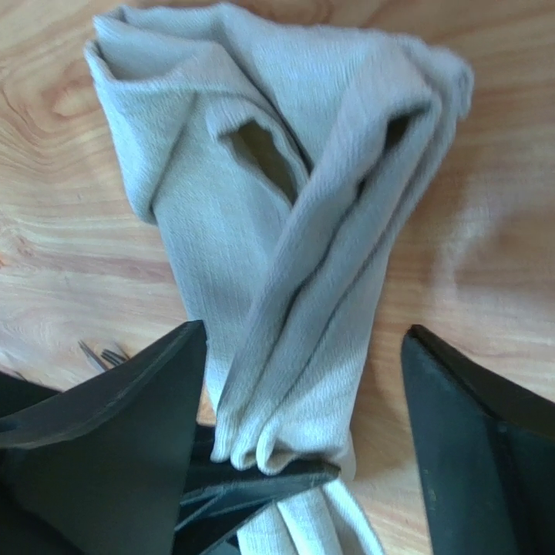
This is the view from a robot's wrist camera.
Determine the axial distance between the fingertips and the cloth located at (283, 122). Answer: 0.048 m.
